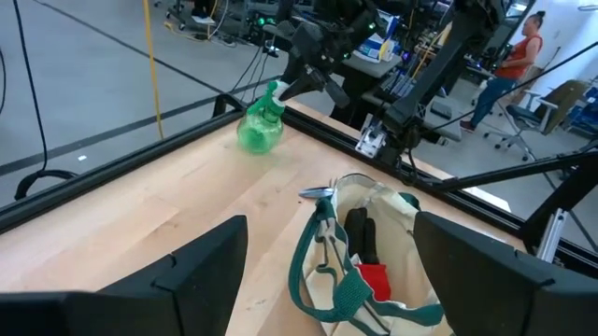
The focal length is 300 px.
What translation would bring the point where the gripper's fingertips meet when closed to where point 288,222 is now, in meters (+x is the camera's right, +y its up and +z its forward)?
(-0.032, -0.065, 0.387)

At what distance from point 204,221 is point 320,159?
1.092 feet

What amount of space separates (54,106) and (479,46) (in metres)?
2.422

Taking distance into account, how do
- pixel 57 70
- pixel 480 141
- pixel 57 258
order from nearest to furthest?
pixel 57 258 < pixel 57 70 < pixel 480 141

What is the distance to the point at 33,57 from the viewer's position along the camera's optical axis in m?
2.396

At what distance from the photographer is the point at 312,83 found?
0.509 metres

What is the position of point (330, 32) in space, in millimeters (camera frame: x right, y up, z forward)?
(46, 222, 481)

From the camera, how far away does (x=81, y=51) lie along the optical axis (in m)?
2.759

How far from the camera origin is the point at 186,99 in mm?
2660

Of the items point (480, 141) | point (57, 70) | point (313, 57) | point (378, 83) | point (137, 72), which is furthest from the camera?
point (480, 141)

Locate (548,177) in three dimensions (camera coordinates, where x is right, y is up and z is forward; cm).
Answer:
(290.2, -8.0, 350.6)

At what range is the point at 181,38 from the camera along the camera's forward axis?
155.88 inches

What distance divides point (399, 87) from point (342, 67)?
20.7 centimetres

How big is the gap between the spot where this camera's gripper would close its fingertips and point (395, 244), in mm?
305

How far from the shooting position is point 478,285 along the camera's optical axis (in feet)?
0.242

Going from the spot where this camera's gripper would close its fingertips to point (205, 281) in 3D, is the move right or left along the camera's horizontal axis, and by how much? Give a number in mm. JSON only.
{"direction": "left", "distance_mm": 33}

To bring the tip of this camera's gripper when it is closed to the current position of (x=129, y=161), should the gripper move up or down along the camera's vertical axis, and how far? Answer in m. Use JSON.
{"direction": "up", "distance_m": 0.035}

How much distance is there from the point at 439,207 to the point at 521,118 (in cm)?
499.4

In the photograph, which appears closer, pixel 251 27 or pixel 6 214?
pixel 6 214

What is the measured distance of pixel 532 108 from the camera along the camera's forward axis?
450.1 centimetres

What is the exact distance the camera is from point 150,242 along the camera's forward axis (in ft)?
1.264

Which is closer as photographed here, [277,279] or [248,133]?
[277,279]

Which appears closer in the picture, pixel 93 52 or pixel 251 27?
pixel 93 52

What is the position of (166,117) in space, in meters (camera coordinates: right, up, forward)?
(-1.040, 0.417, 2.326)

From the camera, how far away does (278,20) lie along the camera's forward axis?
1.127 meters

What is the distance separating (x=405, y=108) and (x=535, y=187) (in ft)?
11.372

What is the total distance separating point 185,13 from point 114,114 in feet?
10.276
